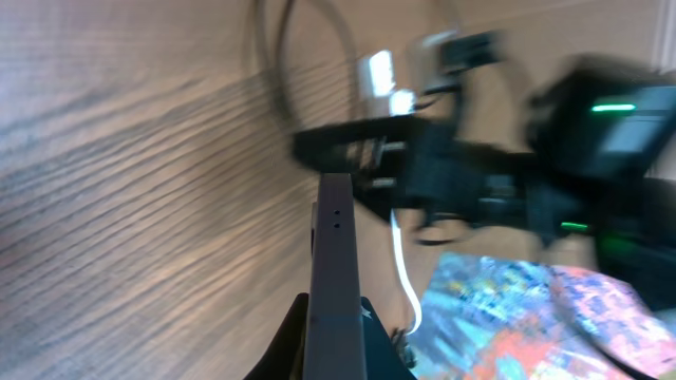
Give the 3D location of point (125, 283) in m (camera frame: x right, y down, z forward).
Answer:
(-0.135, 0.059, 0.215)

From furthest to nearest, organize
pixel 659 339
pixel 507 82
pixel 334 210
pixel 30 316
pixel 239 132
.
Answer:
pixel 659 339 > pixel 507 82 > pixel 239 132 > pixel 30 316 > pixel 334 210

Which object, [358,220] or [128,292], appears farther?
[358,220]

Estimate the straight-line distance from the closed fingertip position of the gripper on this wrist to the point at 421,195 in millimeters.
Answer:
132

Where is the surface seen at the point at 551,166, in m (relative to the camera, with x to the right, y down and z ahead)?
(0.139, -0.016, 0.222)

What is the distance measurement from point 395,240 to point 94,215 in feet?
1.645

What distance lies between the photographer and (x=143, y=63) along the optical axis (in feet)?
0.727

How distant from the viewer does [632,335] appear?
86.1cm

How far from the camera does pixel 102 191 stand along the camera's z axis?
203 millimetres

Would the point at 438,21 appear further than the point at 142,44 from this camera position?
Yes

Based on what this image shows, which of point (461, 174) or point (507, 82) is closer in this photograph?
point (461, 174)

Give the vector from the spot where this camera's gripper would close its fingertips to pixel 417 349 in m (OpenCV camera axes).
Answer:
(0.280, 0.531, 1.114)

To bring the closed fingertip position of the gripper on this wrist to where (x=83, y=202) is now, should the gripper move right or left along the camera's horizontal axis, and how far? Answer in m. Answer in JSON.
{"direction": "left", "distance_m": 0.145}

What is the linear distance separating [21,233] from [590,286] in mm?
1075

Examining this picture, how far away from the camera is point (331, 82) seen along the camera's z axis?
426mm

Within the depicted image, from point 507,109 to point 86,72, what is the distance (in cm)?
79.4

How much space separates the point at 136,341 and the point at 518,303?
1019 mm

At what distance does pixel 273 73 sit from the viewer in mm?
332

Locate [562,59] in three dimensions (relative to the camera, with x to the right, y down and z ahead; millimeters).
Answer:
(456, -268, 694)

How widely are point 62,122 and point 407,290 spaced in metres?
0.627

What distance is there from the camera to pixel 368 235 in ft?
1.745

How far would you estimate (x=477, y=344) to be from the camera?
1093 mm

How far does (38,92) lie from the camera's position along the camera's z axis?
17.5 cm

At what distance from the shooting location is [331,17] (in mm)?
421

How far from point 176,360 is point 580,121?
1.011ft

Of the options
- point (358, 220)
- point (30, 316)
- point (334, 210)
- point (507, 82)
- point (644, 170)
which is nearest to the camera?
point (334, 210)

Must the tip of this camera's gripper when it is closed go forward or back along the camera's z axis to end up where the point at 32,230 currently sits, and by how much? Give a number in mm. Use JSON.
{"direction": "forward", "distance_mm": 79}
